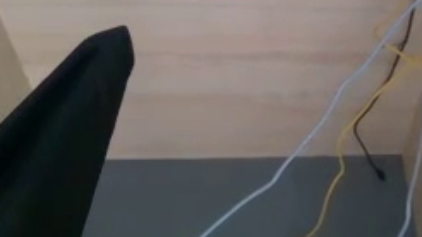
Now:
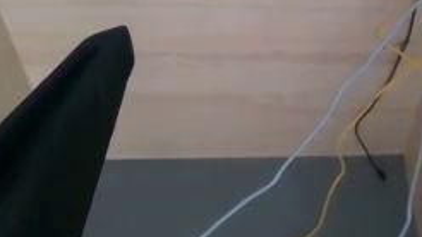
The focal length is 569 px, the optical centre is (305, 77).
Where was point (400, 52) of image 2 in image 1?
[399, 51]
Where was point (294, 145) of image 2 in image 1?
[293, 145]
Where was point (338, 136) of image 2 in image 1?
[337, 136]
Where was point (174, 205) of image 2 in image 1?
[173, 205]
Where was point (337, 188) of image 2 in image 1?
[335, 187]
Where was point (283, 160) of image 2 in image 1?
[283, 160]
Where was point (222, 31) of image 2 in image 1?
[221, 31]
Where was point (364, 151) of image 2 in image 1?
[363, 151]
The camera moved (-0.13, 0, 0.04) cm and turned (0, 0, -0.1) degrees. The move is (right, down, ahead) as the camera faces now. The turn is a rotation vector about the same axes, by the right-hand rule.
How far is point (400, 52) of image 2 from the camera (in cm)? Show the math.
In image 1: (399, 51)
Lens distortion: small
With the camera's turn undone = (399, 51) rotated by (0, 0, 0.1) degrees = (399, 51)
Disparity in x = 399 - 400 = -1 px, too small to triangulate
Depth by eye ~ 98.4 cm
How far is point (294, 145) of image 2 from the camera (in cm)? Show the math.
In image 1: (293, 145)
Lens distortion: small
With the camera's turn undone = (293, 145) rotated by (0, 0, 0.1) degrees = (293, 145)
Disparity in x = 293 - 294 = -1 px, too small to triangulate
Depth by eye ~ 117.9 cm
